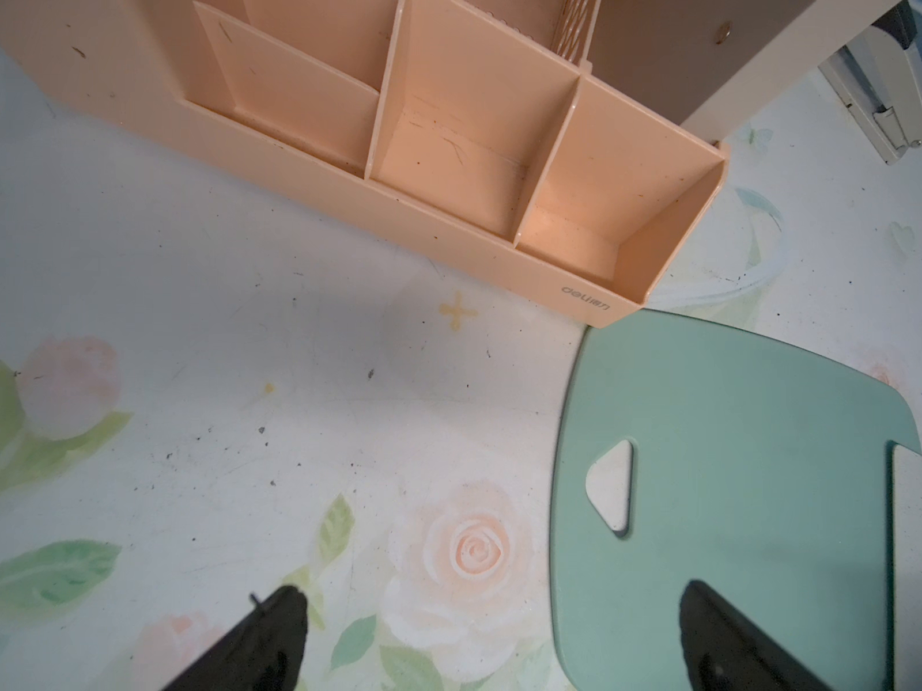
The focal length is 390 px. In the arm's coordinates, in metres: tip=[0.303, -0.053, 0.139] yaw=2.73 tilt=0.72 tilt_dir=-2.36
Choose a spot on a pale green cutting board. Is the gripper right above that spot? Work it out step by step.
Pale green cutting board: pixel (763, 430)
Where the gripper would land: (423, 500)
Gap right in the image ~ 0.255 m
Gap up in the image ~ 0.037 m
Image right, in the arm's axes = (cos(yaw), sin(yaw)) = (cos(2.73), sin(2.73)) = (-0.916, 0.400)
Image up, in the arm's axes = (-sin(yaw), cos(yaw)) = (-0.400, -0.916)
Move = gap right * image right + gap up * image up = 0.255 * (-0.916, 0.400) + 0.037 * (-0.400, -0.916) = (-0.248, 0.068) m
Goal = tip + move = (0.303, -0.053) + (-0.248, 0.068) = (0.055, 0.015) m
Distance to move = sqrt((-0.248)**2 + 0.068**2) = 0.257 m
Lined up (within 0.02 m)? 0.257 >= 0.02, so no
